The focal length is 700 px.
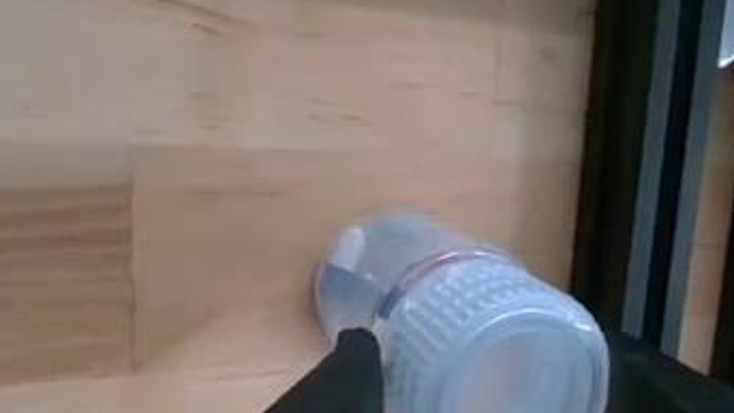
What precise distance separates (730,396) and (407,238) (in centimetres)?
6.9

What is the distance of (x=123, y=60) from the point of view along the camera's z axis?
0.417ft

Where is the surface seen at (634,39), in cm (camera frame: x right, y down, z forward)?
(5.9, -3.7, 14.9)

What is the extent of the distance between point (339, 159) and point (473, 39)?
0.129ft

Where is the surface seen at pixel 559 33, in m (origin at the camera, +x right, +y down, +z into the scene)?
(0.044, -0.039, 0.156)

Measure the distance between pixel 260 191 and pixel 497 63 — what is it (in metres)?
0.06

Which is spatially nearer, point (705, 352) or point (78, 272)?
point (78, 272)

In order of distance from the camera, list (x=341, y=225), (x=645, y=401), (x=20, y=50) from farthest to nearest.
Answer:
(x=341, y=225) → (x=20, y=50) → (x=645, y=401)

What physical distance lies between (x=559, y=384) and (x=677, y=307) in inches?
2.98

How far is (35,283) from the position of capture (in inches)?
5.03

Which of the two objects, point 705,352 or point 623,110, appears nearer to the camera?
point 623,110

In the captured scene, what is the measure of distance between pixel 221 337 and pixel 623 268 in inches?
3.51

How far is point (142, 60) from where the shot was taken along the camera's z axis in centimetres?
12.8

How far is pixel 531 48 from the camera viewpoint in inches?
6.08

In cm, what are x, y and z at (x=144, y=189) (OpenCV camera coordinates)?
(-4.0, -0.3, 13.1)

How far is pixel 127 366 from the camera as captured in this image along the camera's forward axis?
0.14 m

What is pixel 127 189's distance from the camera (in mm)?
130

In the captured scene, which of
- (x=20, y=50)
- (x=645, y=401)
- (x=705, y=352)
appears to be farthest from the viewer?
(x=705, y=352)

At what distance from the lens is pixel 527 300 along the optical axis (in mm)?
98

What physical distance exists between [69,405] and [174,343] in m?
0.02

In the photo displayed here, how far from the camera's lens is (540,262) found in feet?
0.54

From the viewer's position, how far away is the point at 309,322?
0.481 ft

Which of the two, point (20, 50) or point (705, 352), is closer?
point (20, 50)
